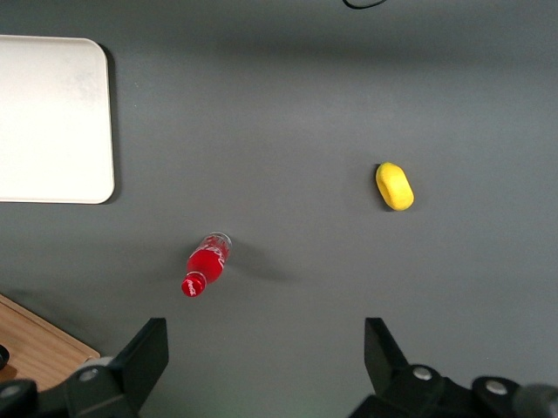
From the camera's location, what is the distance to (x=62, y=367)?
22.44 inches

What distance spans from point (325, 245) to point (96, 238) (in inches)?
16.38

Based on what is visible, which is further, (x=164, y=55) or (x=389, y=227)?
(x=389, y=227)

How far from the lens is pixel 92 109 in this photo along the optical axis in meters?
0.56

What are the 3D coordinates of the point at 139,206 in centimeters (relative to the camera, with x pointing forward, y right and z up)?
(59.6, -25.6, 0.5)

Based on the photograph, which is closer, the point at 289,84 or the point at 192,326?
the point at 289,84

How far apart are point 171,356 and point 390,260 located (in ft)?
1.51

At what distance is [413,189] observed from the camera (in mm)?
607

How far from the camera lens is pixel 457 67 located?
1.881 feet

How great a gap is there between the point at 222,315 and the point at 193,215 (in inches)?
7.87

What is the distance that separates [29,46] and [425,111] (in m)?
0.67

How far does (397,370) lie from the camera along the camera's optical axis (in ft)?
0.34

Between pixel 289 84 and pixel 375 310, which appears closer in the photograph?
pixel 289 84

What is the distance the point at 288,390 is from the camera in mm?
671

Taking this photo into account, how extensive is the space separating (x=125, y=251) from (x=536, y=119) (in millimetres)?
776

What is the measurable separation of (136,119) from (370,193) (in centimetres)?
42.8

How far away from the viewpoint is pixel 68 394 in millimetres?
89

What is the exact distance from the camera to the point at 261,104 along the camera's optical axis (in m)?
0.57

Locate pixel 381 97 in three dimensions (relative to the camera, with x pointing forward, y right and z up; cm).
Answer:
(57.7, 17.0, 19.3)

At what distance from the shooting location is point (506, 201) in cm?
61.8

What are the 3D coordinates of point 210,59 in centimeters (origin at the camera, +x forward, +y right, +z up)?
(55.7, -12.1, 25.0)
